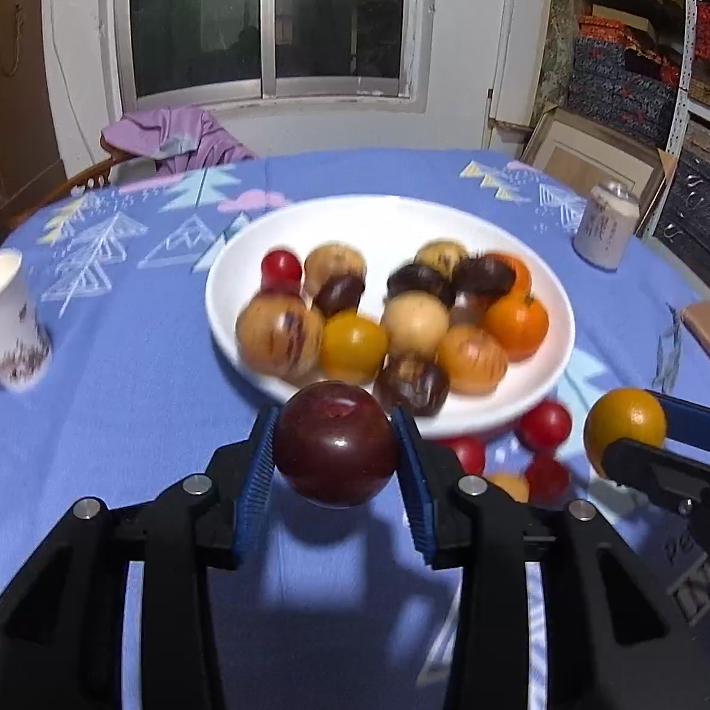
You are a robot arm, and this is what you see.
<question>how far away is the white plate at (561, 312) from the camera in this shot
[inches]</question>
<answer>approx. 8.9 inches</answer>
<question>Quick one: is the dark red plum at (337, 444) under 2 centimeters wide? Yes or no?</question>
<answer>no</answer>
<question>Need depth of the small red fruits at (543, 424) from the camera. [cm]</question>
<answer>approx. 17.2 centimeters</answer>
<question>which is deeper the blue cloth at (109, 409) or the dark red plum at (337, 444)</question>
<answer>the blue cloth</answer>
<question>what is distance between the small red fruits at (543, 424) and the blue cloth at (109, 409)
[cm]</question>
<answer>approx. 25.3 centimeters</answer>
